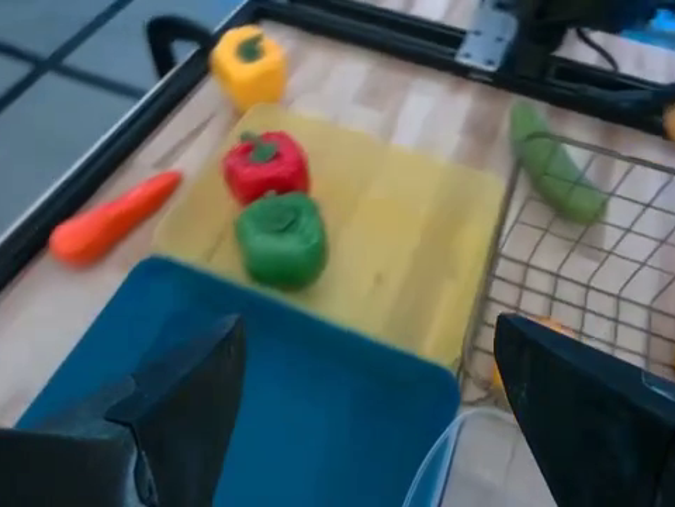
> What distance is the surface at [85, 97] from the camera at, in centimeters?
181.9
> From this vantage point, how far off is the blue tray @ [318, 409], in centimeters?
35.8
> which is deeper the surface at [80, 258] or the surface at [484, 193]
surface at [484, 193]
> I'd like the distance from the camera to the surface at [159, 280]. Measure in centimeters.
36.3
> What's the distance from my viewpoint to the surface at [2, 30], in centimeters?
203.5
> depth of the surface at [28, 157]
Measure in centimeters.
163.5
